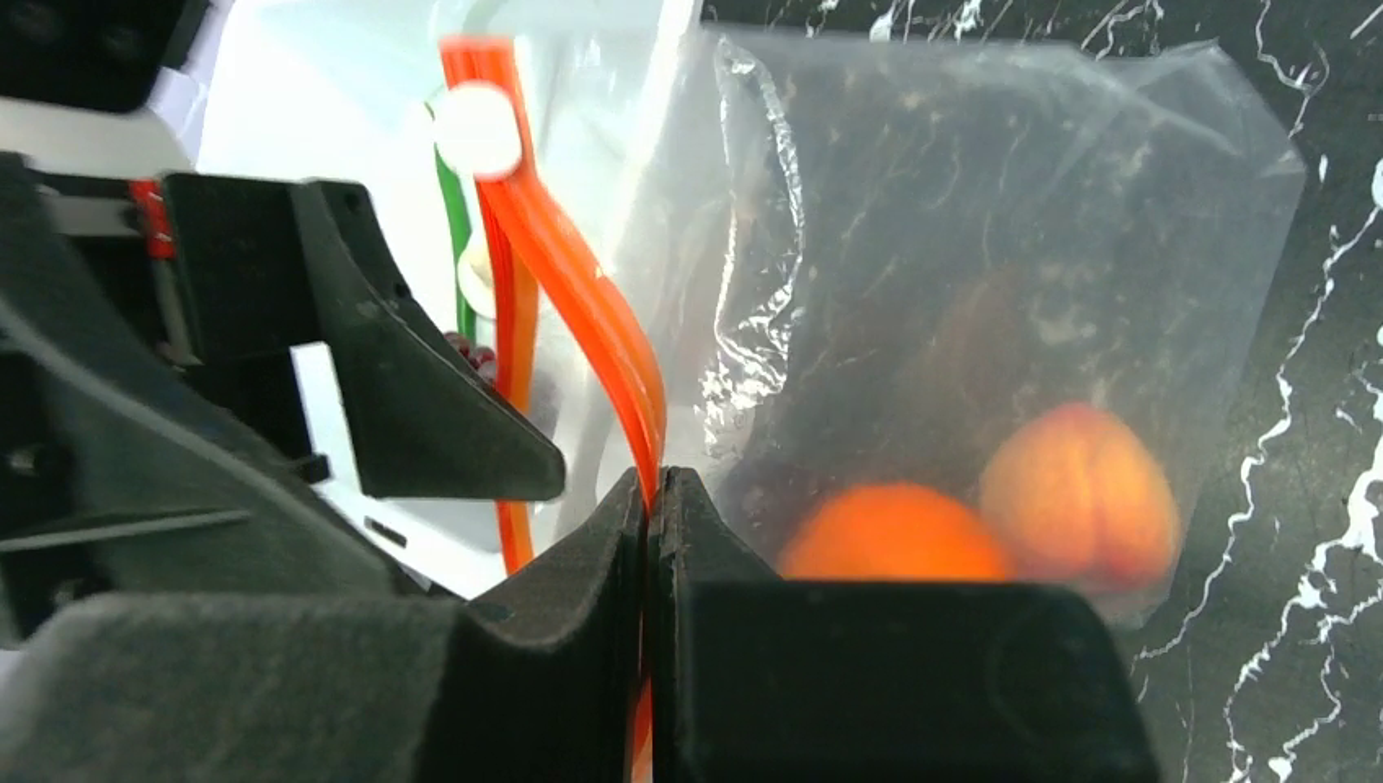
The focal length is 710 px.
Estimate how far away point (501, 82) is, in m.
0.122
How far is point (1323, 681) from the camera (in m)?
0.275
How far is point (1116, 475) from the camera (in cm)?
31.7
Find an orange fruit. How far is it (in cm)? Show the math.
Position in the image: (1078, 504)
Opposite edges: (1028, 425), (1133, 588)
Apparent size = sqrt((1133 - 1028)**2 + (588 - 425)**2) = 194 px
Physical size ~ 8.4 cm
Depth = focal length * physical size / apparent size = 710 * 8.4 / 194 = 30.7 cm
